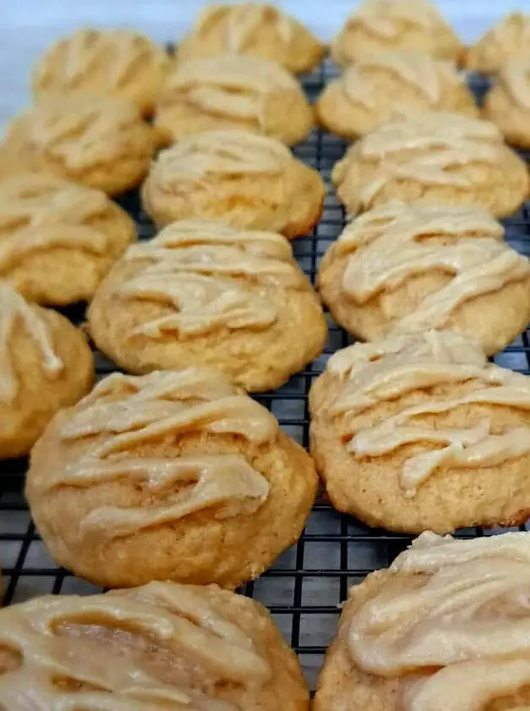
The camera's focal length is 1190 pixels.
Less than 200 mm from the camera: is that where the glazed cookie near <168, 482> is?
No.
Compute the norm of the vector from the spot at pixel <493, 328> to the glazed cookie near <168, 482>.
99 mm.
is the spot at pixel <493, 328> further away than 200 mm from cam
Yes.
Please verify whether the lens is less than 200 mm from the spot at pixel <368, 499>.
No.
From the camera, how far is the spot at pixel <100, 266>?
341 mm.
Please report the distance between the lens and the spot at pixel <181, 472>.
260 mm.
What's the as-the-crow-flies distance from the spot at pixel <181, 472> to the spot at pixel <100, 266>?
100 mm.
